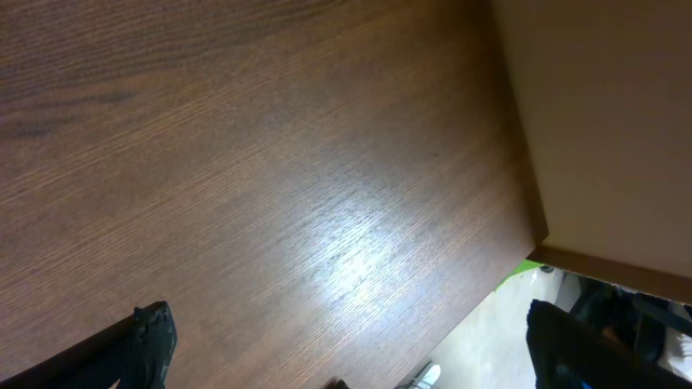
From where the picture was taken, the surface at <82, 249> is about 238 millimetres away.
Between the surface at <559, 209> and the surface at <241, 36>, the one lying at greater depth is the surface at <559, 209>.
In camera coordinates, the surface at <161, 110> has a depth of 250 millimetres.
